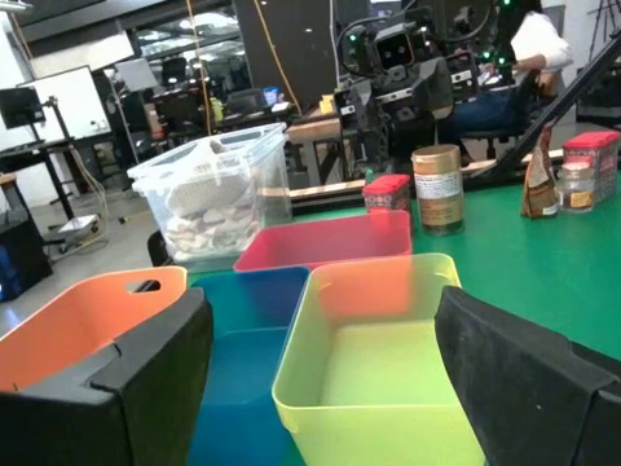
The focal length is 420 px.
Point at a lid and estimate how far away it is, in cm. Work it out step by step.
Position in the image: (388, 183)
Endpoints: (366, 186), (408, 182)
Span in pixels = √((408 − 366)² + (186 − 182)²) = 42 px
Real span ≈ 6.2 cm
Distance from the camera = focal length × real span / span in pixels = 420 × 6.2 / 42 = 62.0 cm
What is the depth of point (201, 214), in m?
0.614
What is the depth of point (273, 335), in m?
0.458
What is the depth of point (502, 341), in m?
0.077
